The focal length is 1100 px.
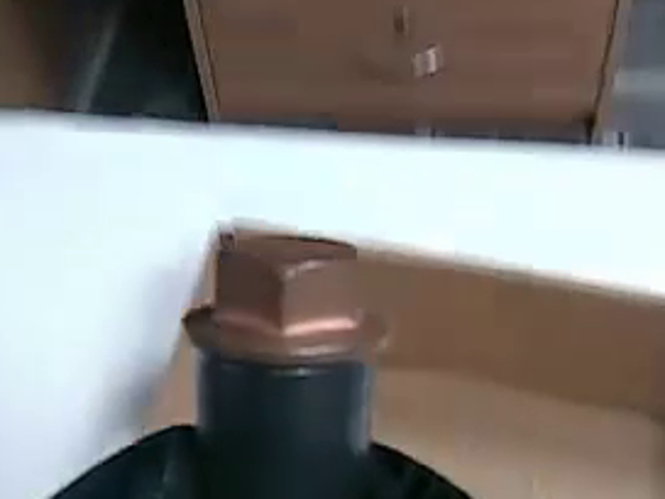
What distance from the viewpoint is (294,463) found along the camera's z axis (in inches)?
5.00

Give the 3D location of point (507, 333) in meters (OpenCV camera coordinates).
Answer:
(0.062, 0.030, 0.387)

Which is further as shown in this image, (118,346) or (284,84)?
(284,84)

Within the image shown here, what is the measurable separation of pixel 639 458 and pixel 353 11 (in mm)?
1276

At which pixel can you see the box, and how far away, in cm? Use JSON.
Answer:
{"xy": [568, 346], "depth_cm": 38.4}

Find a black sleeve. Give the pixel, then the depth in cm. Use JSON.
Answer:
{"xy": [279, 456], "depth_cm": 12.7}

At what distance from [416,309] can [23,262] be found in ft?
0.59

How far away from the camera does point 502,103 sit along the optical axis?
1719mm

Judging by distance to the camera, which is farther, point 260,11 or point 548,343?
point 260,11

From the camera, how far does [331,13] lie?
62.93 inches

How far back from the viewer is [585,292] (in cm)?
36.0

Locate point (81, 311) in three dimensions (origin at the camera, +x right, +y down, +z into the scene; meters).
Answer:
(-0.103, 0.026, 0.449)

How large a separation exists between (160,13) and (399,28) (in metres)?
0.54

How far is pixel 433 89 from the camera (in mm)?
1703

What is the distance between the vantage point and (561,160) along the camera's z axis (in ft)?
1.61

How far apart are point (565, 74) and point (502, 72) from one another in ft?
0.31

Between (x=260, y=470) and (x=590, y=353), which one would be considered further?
(x=590, y=353)

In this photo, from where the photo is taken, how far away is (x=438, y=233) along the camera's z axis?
0.47m

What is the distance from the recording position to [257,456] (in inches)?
5.00
